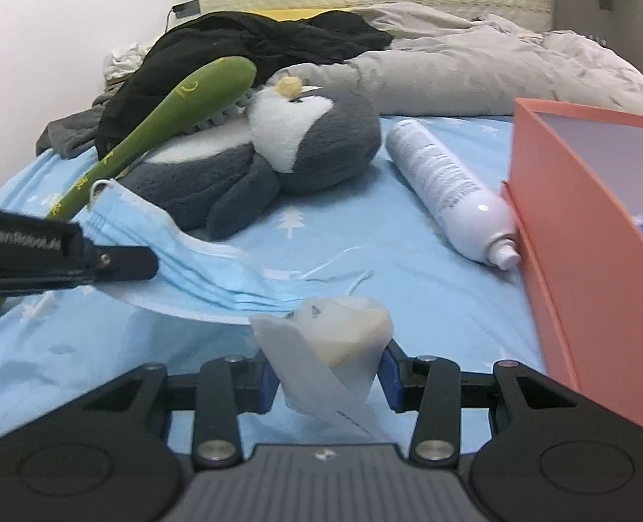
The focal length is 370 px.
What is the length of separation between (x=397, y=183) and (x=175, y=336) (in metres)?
0.270

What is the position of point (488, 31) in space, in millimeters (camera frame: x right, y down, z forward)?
(442, -608, 780)

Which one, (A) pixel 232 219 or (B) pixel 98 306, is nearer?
(B) pixel 98 306

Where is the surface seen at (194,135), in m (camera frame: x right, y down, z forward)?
(-0.126, -0.124, 0.339)

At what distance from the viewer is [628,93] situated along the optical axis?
0.535 metres

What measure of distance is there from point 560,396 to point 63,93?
1.897m

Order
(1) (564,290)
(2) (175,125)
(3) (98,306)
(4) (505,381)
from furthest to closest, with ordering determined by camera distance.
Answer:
1. (2) (175,125)
2. (3) (98,306)
3. (1) (564,290)
4. (4) (505,381)

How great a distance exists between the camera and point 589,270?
0.506ft

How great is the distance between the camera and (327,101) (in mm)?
354

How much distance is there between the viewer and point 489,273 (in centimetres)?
27.2

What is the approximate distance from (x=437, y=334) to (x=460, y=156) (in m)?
0.273

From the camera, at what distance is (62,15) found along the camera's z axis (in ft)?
3.584

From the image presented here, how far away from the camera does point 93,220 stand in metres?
0.172

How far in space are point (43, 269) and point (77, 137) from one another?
2.603ft

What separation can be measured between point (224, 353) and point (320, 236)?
0.469 feet

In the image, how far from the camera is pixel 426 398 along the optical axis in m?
0.077

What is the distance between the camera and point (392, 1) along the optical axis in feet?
4.678

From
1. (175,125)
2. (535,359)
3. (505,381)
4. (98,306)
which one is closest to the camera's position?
(505,381)

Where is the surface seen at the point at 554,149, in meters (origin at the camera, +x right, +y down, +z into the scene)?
(0.148, -0.070, 0.196)

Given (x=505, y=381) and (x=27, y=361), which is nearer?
(x=505, y=381)

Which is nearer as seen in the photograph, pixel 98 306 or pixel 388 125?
pixel 98 306

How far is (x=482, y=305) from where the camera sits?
0.816ft

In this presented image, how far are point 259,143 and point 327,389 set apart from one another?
0.286m
